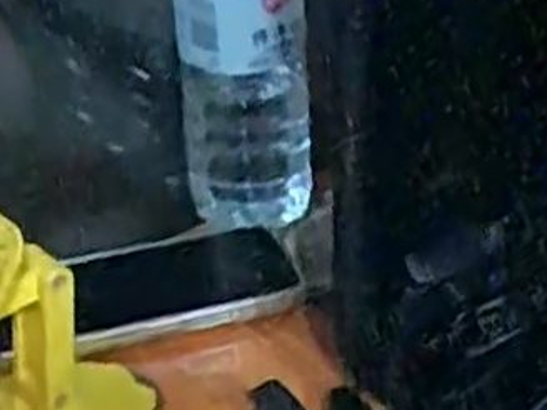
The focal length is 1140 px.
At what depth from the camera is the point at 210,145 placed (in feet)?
2.142

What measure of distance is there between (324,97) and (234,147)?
60mm

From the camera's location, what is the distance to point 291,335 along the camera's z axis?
0.550m

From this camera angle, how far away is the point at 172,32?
2.077 ft

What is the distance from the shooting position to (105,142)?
75.3 centimetres

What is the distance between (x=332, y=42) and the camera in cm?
61.8

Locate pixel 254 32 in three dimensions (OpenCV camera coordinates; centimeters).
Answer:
(-1.0, -9.1, 59.7)

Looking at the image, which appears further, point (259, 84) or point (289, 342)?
point (259, 84)

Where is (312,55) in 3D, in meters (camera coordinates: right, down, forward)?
(0.021, -0.082, 0.623)

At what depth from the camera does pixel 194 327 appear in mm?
553

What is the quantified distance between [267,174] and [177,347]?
0.143m

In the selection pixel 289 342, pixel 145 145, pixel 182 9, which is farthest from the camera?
pixel 145 145

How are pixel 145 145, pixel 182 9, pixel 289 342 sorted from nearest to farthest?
pixel 289 342, pixel 182 9, pixel 145 145

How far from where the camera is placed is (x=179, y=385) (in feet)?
1.755

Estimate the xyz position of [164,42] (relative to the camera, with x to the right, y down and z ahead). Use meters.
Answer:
(-0.062, -0.093, 0.646)

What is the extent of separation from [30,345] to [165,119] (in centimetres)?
26.7

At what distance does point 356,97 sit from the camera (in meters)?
0.612

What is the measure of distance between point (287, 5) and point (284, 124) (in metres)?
0.070

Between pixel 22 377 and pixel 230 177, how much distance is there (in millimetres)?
200

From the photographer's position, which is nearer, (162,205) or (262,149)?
(262,149)

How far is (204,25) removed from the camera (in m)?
0.620

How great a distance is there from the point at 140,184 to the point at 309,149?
19.8 centimetres
